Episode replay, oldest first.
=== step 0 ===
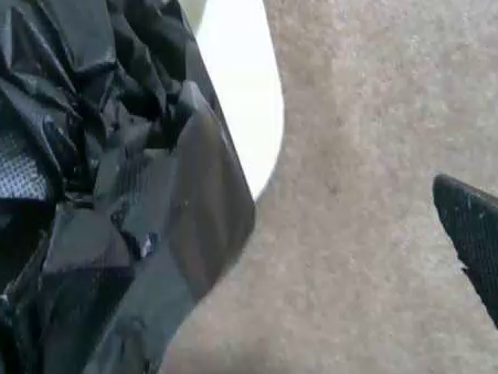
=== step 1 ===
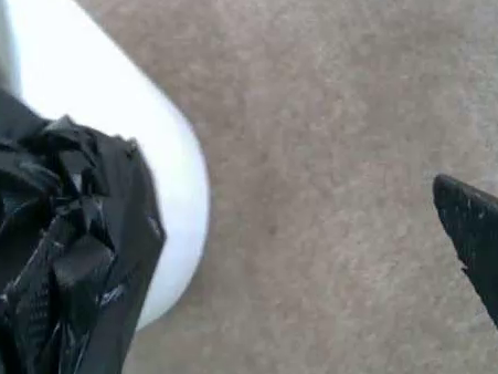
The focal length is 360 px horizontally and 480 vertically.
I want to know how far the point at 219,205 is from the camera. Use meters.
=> 0.395
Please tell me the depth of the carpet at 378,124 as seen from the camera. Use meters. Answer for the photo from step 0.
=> 0.403
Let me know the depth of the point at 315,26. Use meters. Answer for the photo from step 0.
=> 0.436
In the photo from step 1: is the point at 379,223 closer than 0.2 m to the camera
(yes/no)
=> No
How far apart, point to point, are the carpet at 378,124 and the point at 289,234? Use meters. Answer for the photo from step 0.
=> 0.134
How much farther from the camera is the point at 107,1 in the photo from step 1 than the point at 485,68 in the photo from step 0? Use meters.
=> 0.076
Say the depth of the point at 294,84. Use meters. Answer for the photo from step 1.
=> 0.385
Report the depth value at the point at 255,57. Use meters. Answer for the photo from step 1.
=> 0.398
